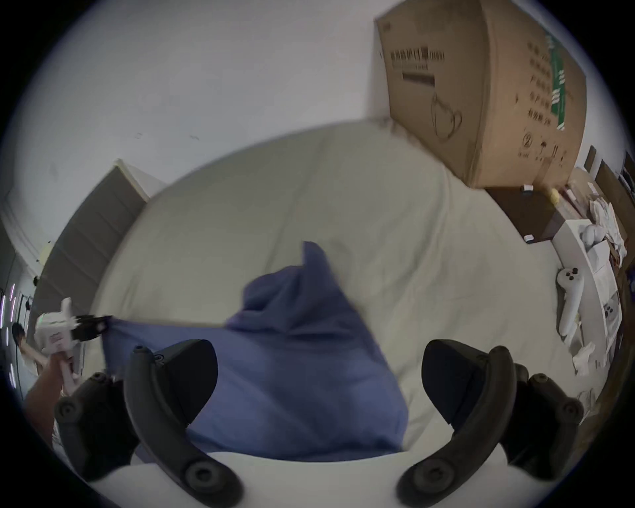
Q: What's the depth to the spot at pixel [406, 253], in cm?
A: 25.2 cm
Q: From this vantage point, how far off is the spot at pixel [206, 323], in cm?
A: 25.3 cm
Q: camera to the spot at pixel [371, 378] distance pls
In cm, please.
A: 16.8 cm
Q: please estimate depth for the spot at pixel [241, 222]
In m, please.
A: 0.381 m
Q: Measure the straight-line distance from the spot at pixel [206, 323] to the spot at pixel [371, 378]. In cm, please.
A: 25.1 cm
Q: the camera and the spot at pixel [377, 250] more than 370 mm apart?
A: No
